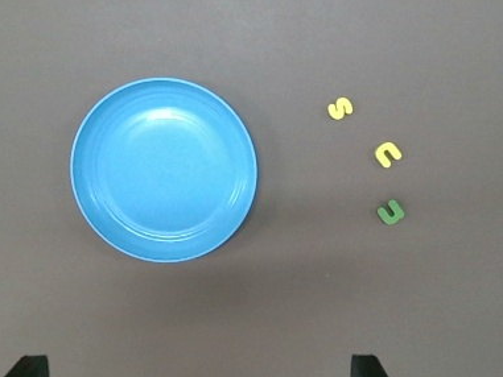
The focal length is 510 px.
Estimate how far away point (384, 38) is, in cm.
53.8
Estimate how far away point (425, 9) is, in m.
0.53
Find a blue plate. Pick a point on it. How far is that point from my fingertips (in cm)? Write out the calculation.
Where the fingertips would meet: at (201, 366), depth ≈ 16.4 cm
Blue plate: at (164, 154), depth ≈ 55.8 cm
Ahead = object depth − fingertip depth = 55.8 − 16.4 = 39.4 cm
Right of the fingertips ≈ -6.5 cm
Down from the fingertips ≈ -8.2 cm
Straight-line distance = √(ahead² + right² + down²) = √(39.4² + (-6.5)² + (-8.2)²) = 40.8 cm
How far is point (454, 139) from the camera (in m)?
0.55
